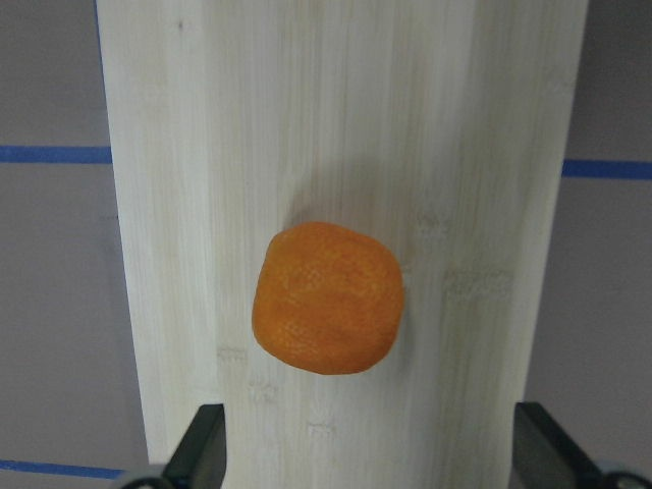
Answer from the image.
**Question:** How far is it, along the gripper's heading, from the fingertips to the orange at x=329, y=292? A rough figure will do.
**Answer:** ~0.05 m

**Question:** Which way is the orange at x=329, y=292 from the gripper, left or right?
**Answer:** left

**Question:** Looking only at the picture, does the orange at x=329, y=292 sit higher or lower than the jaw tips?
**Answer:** higher

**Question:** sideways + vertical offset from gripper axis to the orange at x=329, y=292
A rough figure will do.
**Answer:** left: 0.01 m; up: 0.03 m

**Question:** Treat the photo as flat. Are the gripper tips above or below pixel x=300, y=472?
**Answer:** above

